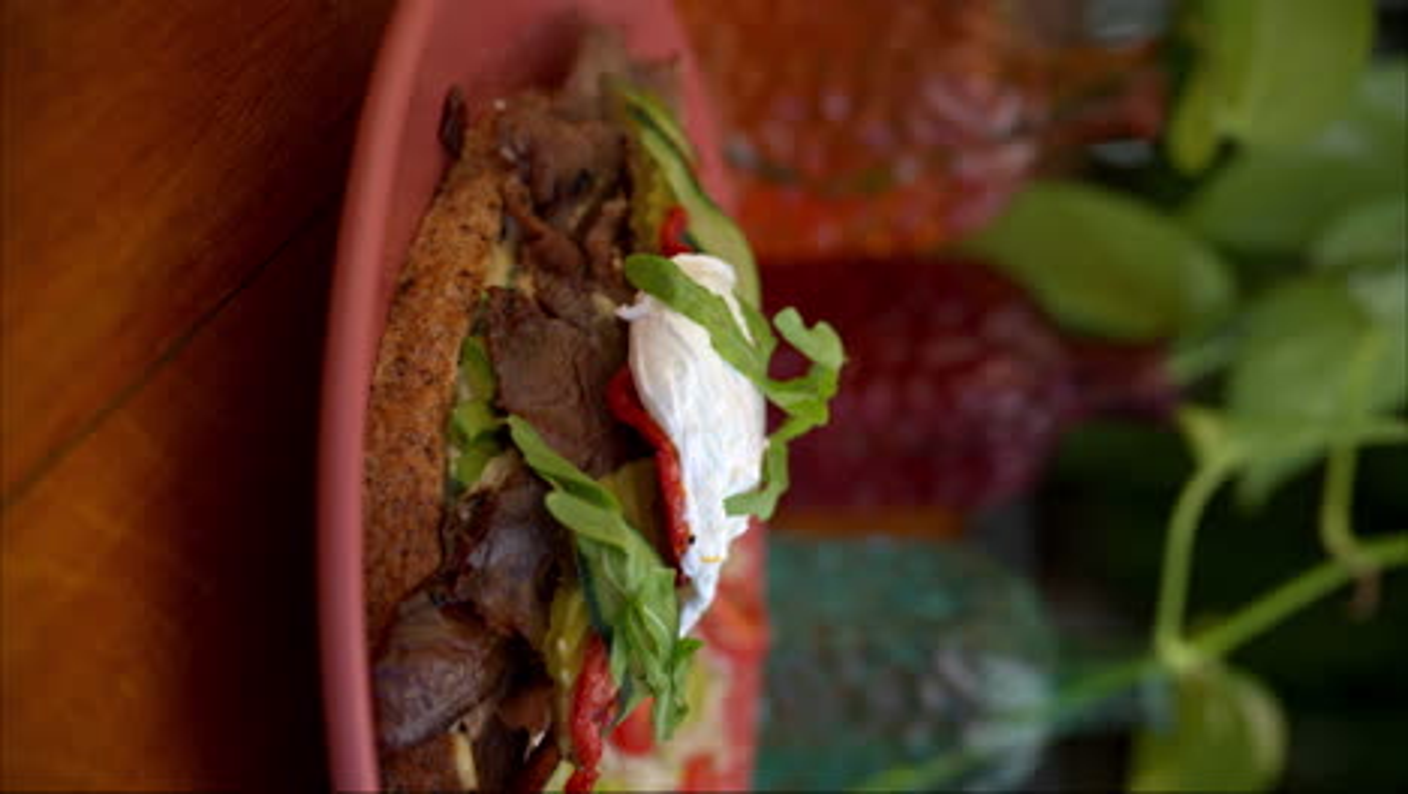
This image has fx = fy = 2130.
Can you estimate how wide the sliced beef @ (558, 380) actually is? Close to 1.1in.
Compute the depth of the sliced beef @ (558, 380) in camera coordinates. 17.3in, roughly.
